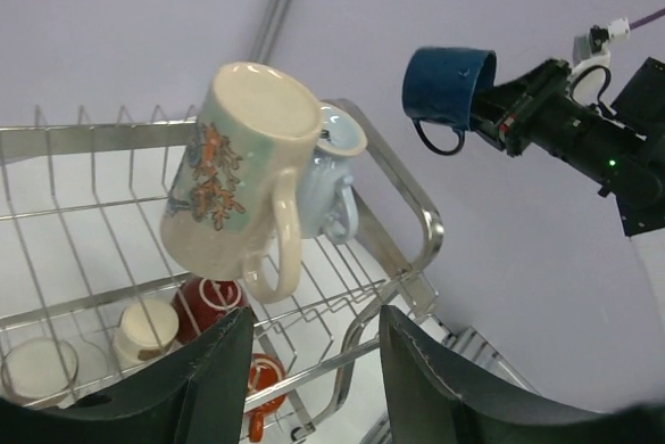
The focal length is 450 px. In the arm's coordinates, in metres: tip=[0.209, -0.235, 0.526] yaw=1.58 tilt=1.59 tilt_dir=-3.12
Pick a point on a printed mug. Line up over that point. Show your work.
Printed mug: at (249, 151)
Where the gripper would land: below the image
Gap right in the image ≈ -0.025 m
Gap up in the image ≈ 0.135 m
Image right, in the arm's axes = (cos(yaw), sin(yaw)) = (cos(1.58), sin(1.58)) = (-0.009, 1.000)
Image up, in the arm's axes = (-sin(yaw), cos(yaw)) = (-1.000, -0.009)
Move = gap right · image right + gap up · image up = -0.025 · (-0.009, 1.000) + 0.135 · (-1.000, -0.009) = (-0.135, -0.026) m
New position = tip + move = (0.209, -0.235) + (-0.135, -0.026) = (0.074, -0.261) m
Distance to move = √((-0.135)² + (-0.026)²) = 0.137 m
Already lined up (within 0.02 m)? 0.137 ≥ 0.02, so no
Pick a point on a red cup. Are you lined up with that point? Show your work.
Red cup: at (210, 299)
Where the gripper would land: below the image
Gap right in the image ≈ 0.009 m
Gap up in the image ≈ 0.254 m
Image right, in the arm's axes = (cos(yaw), sin(yaw)) = (cos(1.58), sin(1.58)) = (-0.009, 1.000)
Image up, in the arm's axes = (-sin(yaw), cos(yaw)) = (-1.000, -0.009)
Move = gap right · image right + gap up · image up = 0.009 · (-0.009, 1.000) + 0.254 · (-1.000, -0.009) = (-0.254, 0.007) m
New position = tip + move = (0.209, -0.235) + (-0.254, 0.007) = (-0.045, -0.228) m
Distance to move = √((-0.254)² + 0.007²) = 0.254 m
Lined up (within 0.02 m)? 0.254 ≥ 0.02, so no
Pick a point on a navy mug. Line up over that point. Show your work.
Navy mug: at (443, 77)
Where the gripper would land: below the image
Gap right in the image ≈ 0.168 m
Gap up in the image ≈ 0.382 m
Image right, in the arm's axes = (cos(yaw), sin(yaw)) = (cos(1.58), sin(1.58)) = (-0.009, 1.000)
Image up, in the arm's axes = (-sin(yaw), cos(yaw)) = (-1.000, -0.009)
Move = gap right · image right + gap up · image up = 0.168 · (-0.009, 1.000) + 0.382 · (-1.000, -0.009) = (-0.384, 0.165) m
New position = tip + move = (0.209, -0.235) + (-0.384, 0.165) = (-0.175, -0.070) m
Distance to move = √((-0.384)² + 0.165²) = 0.418 m
Already lined up (within 0.02 m)? 0.418 ≥ 0.02, so no
